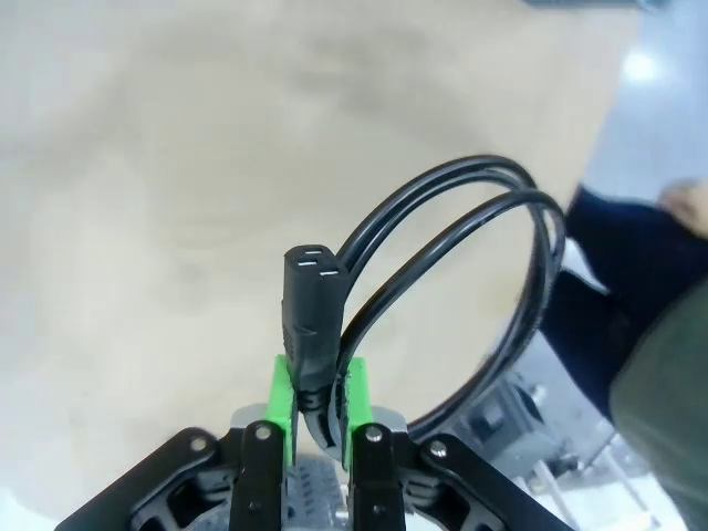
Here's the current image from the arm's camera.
Depth to the surface at (212, 81), please. Give it in cm. 25.1
From this vantage point, how far off is the surface at (450, 49)? Give it in cm. 26.6
How far does the surface at (542, 451) lie from the point of view of this shot? Give it in cm. 135.9
Tell me the distance between the camera and the surface at (700, 306). Give it in cm. 38.6
Relative to the camera, is the surface at (252, 107) nearer than the surface at (595, 382)? (Y/N) Y
What is the depth value of the surface at (379, 105)? Give it in cm. 27.9
